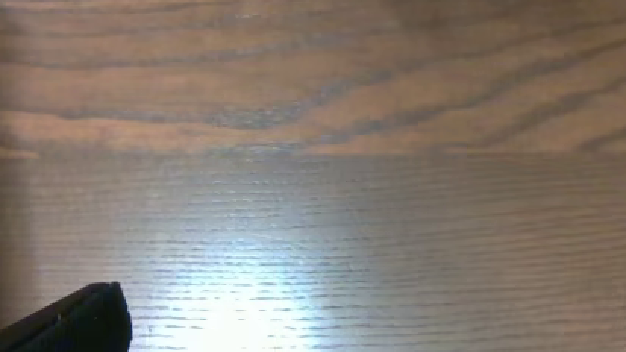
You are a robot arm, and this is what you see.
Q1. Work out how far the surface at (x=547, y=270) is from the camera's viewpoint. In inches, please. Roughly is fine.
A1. Maybe 10 inches.

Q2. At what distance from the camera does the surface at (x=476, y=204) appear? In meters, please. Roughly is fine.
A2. 0.24 meters from the camera.

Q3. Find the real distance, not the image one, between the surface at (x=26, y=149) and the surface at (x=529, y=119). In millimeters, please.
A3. Close to 265 millimeters.

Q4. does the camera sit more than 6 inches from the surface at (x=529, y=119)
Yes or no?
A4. yes

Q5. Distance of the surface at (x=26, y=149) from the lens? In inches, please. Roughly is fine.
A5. Close to 11 inches.

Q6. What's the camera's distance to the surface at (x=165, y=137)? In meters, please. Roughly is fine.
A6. Depth: 0.27 meters.

